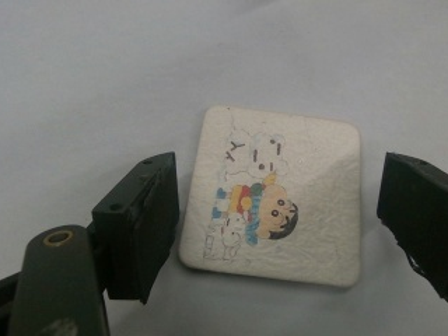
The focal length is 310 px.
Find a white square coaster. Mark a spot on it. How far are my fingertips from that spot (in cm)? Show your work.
Where the fingertips would meet: at (275, 173), depth ≈ 11.2 cm
White square coaster: at (270, 223), depth ≈ 9.8 cm
Ahead = object depth − fingertip depth = 9.8 − 11.2 = -1.4 cm
Right of the fingertips ≈ -0.2 cm
Down from the fingertips ≈ 1.6 cm
Total distance = √(ahead² + right² + down²) = √((-1.4)² + (-0.2)² + 1.6²) = 2.1 cm
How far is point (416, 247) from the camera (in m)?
0.076
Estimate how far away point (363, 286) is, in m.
0.099
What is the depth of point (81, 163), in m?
0.110
